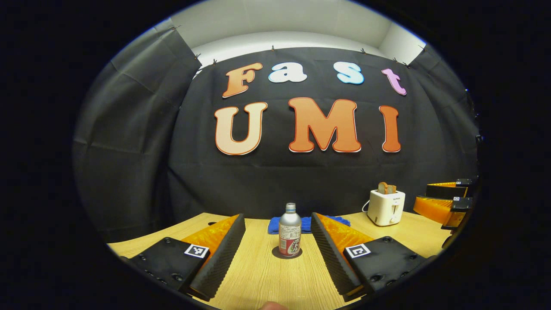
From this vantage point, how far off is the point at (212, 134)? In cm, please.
I'd say 70.3 centimeters.
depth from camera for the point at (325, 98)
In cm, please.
Depth: 62.5 centimeters.
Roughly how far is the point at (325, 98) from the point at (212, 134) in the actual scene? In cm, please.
roughly 65.0 centimeters
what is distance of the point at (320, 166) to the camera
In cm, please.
60.2 centimeters from the camera.
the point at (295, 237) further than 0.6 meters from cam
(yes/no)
No
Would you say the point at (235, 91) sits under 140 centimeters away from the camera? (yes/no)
Yes
